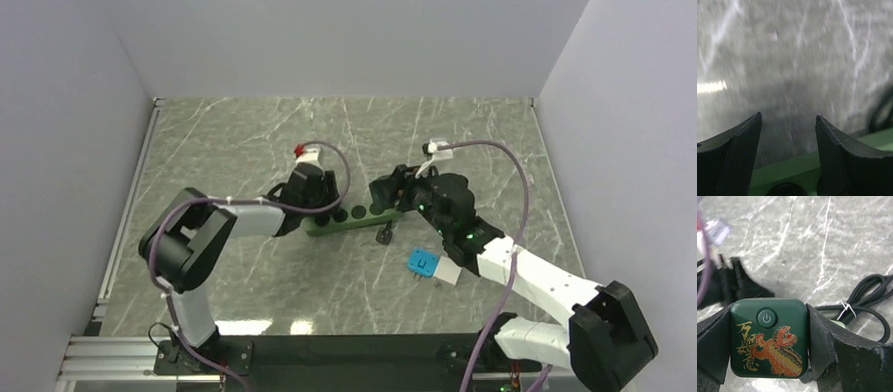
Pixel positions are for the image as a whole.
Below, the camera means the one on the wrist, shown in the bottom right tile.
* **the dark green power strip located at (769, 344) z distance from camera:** 0.12 m
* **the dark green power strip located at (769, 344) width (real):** 0.05 m
